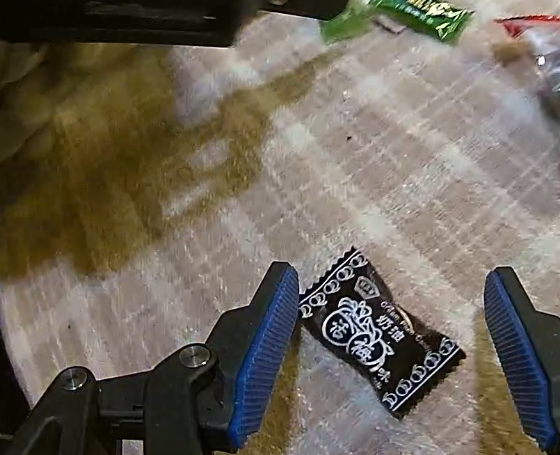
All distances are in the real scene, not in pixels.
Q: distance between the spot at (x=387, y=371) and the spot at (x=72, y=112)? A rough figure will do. About 20 centimeters.
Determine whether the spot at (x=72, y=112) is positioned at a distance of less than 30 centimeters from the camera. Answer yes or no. Yes.
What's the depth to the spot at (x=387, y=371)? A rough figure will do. About 12 centimeters.
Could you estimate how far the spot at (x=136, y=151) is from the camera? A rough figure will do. About 19 centimeters.
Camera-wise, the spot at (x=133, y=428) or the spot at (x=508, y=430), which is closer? The spot at (x=133, y=428).
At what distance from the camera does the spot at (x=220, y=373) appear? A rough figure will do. About 8 centimeters.
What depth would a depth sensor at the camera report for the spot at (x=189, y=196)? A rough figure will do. About 17 centimeters.
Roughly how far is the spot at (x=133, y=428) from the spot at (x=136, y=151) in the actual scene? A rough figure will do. About 14 centimeters.
